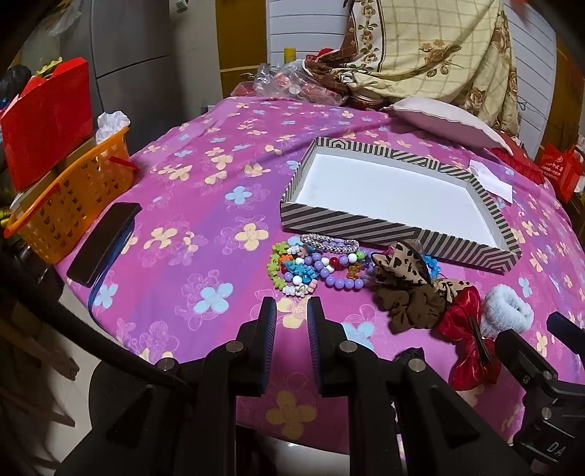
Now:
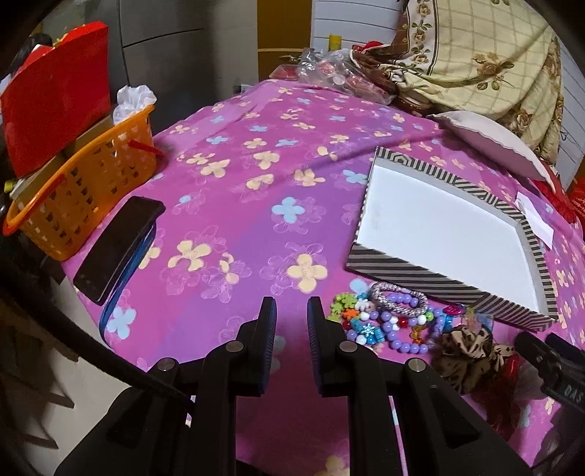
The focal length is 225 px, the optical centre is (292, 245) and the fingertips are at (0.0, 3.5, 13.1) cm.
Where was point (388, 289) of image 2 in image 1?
[321, 239]
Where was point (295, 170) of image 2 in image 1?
[244, 165]
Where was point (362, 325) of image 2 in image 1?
[296, 266]
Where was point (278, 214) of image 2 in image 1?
[230, 199]
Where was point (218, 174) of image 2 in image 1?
[183, 177]
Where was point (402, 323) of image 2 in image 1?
[333, 263]
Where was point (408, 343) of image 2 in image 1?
[342, 278]
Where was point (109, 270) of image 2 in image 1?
[96, 258]
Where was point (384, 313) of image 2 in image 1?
[314, 254]
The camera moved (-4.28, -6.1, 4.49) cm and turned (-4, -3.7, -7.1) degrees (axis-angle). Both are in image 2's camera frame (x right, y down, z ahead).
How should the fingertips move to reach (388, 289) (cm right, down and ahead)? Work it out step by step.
Same point in image 1: (321, 239)
Lens distortion: small
Corrected for the turn = (321, 239) rotated by (4, 3.7, 7.1) degrees = (338, 228)
Disparity in y = 228 − 289 = -61 px
Pixels from centre = 228 − 245 = -17 px
Depth = (focal length × move down − pixels from centre × move ahead) / disparity = (225 × (-6.1) − (-17) × 4.49) / (-61) = (-1372.5 − (-76.33)) / (-61) = -1296.17 / (-61) = 21.2 cm
Right of the camera ≈ 9.7 cm
Down from the camera ≈ 4.5 cm
From the fingertips = (right, down, depth) − fingertips = (9.7, 4.5, 21.2) − (0.0, 3.5, 13.1) = (9.7, 1.0, 8.1) cm
Would the fingertips close on that exact spot? no
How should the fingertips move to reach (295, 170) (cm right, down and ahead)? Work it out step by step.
Same point in image 1: (244, 165)
Lens distortion: too large to triangulate
Depth by eye ≈ 31.0 cm
Right of the camera ≈ 0.3 cm
Down from the camera ≈ -10.8 cm
From the fingertips = (right, down, depth) − fingertips = (0.3, -10.8, 31.0) − (0.0, 3.5, 13.1) = (0.3, -14.3, 17.9) cm
Would the fingertips close on that exact spot? no
